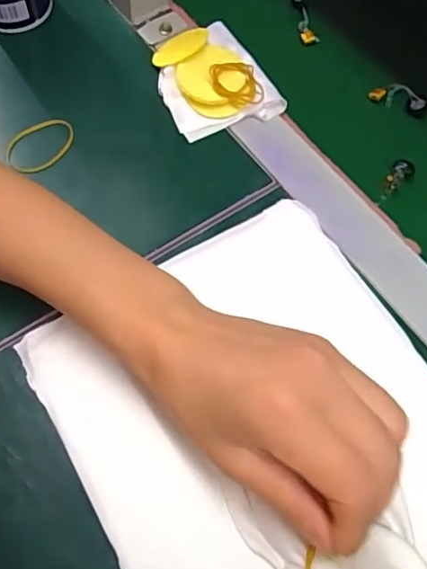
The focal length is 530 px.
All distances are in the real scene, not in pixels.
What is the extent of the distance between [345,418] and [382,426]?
0.88 inches

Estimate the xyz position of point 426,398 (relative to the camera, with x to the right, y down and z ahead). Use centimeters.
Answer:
(12.2, 6.6, 33.7)

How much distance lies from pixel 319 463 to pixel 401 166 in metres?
0.259

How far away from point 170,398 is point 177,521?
8.0 centimetres

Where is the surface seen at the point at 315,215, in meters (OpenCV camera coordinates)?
(0.070, -0.050, 0.387)

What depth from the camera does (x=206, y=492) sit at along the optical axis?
29.7 centimetres

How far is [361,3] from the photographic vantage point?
1078 millimetres

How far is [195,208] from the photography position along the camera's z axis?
0.383 metres

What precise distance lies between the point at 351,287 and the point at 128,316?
16.3cm

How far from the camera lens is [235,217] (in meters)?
0.378

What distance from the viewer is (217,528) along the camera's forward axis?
290 mm

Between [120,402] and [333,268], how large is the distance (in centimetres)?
16.6

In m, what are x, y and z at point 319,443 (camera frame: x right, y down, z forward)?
(0.040, 0.062, 0.222)

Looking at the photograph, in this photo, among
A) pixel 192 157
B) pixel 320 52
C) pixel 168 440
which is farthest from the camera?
pixel 320 52

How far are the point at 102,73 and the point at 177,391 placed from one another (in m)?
0.307

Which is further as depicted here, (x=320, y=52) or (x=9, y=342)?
(x=320, y=52)

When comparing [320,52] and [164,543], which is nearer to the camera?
[164,543]

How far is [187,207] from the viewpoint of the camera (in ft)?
1.256

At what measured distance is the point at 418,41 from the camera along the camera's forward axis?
107.4 centimetres

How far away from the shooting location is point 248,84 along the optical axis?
41.5cm

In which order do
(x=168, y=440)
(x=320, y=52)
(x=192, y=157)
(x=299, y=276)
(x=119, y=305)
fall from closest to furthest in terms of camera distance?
1. (x=119, y=305)
2. (x=168, y=440)
3. (x=299, y=276)
4. (x=192, y=157)
5. (x=320, y=52)

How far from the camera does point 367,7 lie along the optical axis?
1.078 metres

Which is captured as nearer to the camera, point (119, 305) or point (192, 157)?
point (119, 305)
